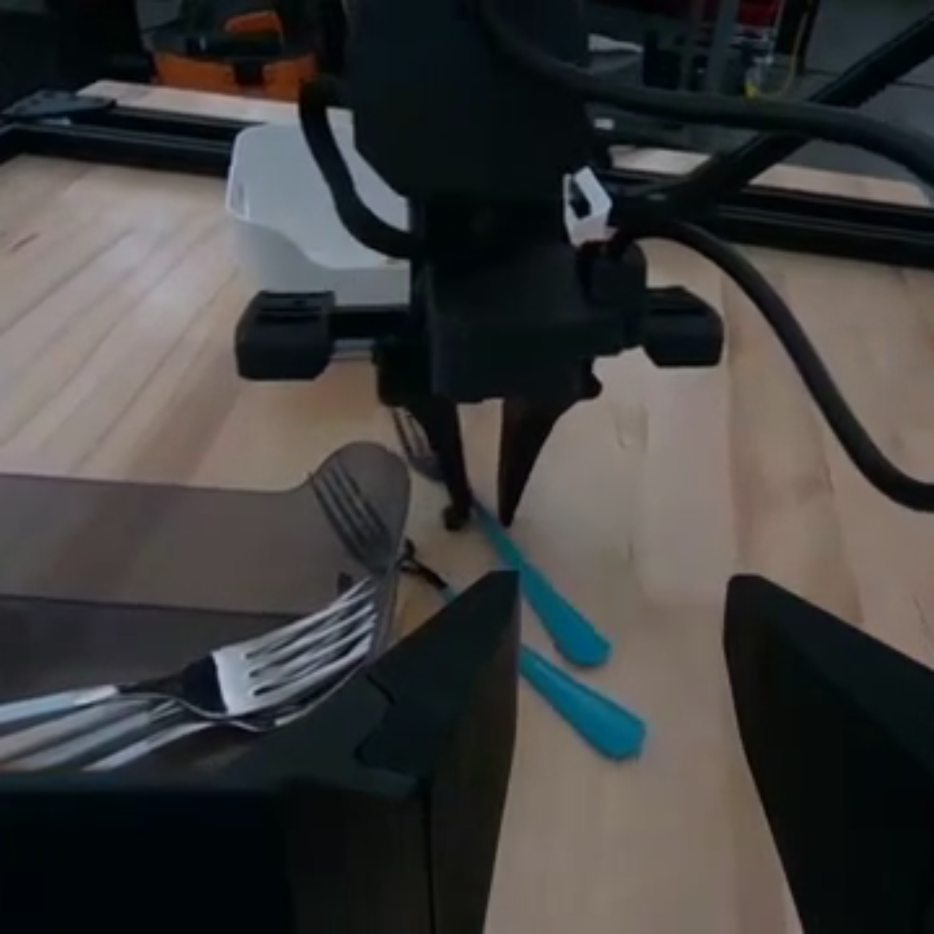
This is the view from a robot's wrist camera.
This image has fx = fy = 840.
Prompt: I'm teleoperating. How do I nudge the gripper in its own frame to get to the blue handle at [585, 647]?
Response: left 0.001 m, down 0.112 m and forward 0.178 m

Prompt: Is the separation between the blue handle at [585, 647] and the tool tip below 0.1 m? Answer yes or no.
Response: no

